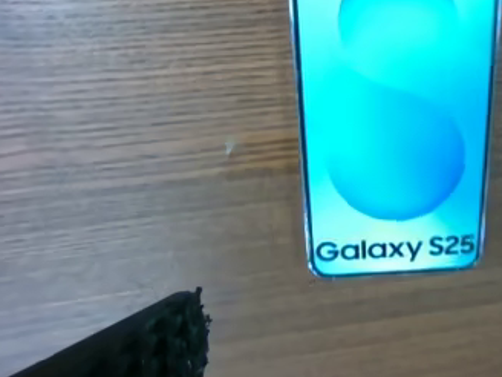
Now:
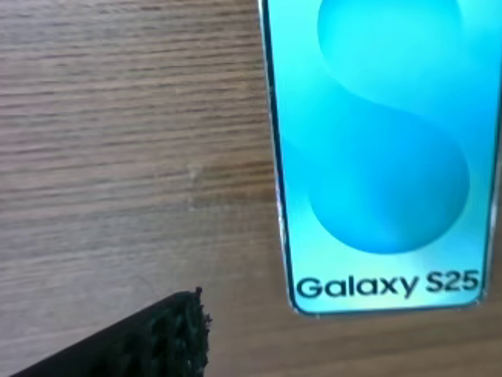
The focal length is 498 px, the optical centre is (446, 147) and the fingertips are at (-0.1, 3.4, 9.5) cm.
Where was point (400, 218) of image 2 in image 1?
[407, 188]
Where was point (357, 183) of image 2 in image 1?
[370, 156]
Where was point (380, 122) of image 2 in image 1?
[390, 103]
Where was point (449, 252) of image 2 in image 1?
[449, 218]
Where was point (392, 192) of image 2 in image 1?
[401, 164]
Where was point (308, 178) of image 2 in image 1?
[328, 153]
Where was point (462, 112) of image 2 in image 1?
[459, 94]
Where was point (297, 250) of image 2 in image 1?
[317, 216]
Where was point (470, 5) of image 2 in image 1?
[464, 3]
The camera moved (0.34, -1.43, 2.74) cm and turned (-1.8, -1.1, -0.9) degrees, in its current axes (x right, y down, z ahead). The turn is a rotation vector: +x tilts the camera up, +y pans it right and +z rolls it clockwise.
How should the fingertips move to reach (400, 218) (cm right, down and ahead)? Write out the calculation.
In image 1: (407, 188)
Lens distortion: small
Without the rotation = (407, 188) rotated by (1.8, 1.1, 0.9) degrees = (416, 172)
Shift in y = 172 - 218 = -46 px
Pixels from centre = 172 - 147 = 25 px
Depth = (focal length * move down - pixels from centre * move ahead) / shift = (498 * (-1.43) - 25 * 2.74) / (-46) = (-712.14 - 68.5) / (-46) = -780.64 / (-46) = 17.0 cm
Right of the camera = (x - centre x) * depth / focal length = (400 - 446) * 17.0 / 498 = -1.6 cm
Down from the camera = (y - centre y) * depth / focal length = (218 - 147) * 17.0 / 498 = 2.4 cm
Offset = (right, down, depth) - fingertips = (-1.6, 2.4, 17.0) - (-0.1, 3.4, 9.5) = (-1.5, -1.0, 7.5) cm
Between the fingers? no
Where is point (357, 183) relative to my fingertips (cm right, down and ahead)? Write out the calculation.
In image 1: (370, 156)
Lens distortion: small
Without the rotation = (370, 156) rotated by (1.8, 1.1, 0.9) degrees = (380, 139)
Shift in y = 139 - 183 = -44 px
Pixels from centre = 139 - 147 = -8 px
Depth = (focal length * move down - pixels from centre * move ahead) / shift = (498 * (-1.43) - (-8) * 2.74) / (-44) = (-712.14 - (-21.92)) / (-44) = -690.22 / (-44) = 15.7 cm
Right of the camera = (x - centre x) * depth / focal length = (357 - 446) * 15.7 / 498 = -2.8 cm
Down from the camera = (y - centre y) * depth / focal length = (183 - 147) * 15.7 / 498 = 1.1 cm
Offset = (right, down, depth) - fingertips = (-2.8, 1.1, 15.7) - (-0.1, 3.4, 9.5) = (-2.7, -2.3, 6.2) cm
Between the fingers? no
